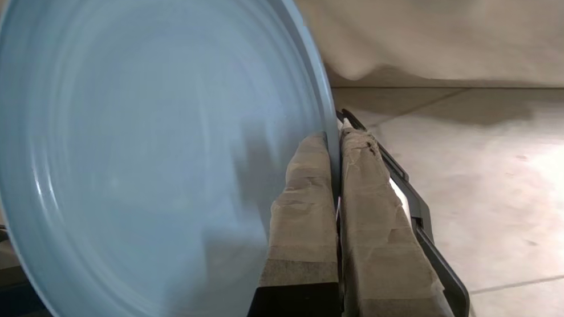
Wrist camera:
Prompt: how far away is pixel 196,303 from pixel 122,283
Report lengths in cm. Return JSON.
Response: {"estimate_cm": 4.3}

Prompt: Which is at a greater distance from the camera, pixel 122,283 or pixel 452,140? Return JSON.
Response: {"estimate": "pixel 452,140"}

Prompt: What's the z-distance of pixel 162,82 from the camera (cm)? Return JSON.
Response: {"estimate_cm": 17.1}

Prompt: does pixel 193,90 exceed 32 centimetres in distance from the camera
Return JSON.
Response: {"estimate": false}

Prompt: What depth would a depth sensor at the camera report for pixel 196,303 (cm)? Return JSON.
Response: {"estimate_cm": 18.0}

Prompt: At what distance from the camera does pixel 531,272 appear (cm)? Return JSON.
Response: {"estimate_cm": 54.6}

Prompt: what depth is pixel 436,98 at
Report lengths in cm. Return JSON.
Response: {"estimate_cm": 63.3}

